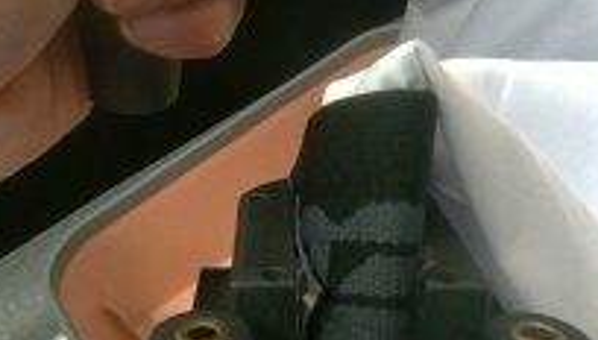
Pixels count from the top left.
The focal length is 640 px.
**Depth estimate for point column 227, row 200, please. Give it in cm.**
39.2cm.

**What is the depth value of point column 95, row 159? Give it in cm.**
111.5cm.

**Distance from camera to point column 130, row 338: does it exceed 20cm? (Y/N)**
Y.

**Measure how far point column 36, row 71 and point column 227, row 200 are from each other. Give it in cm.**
26.4cm.

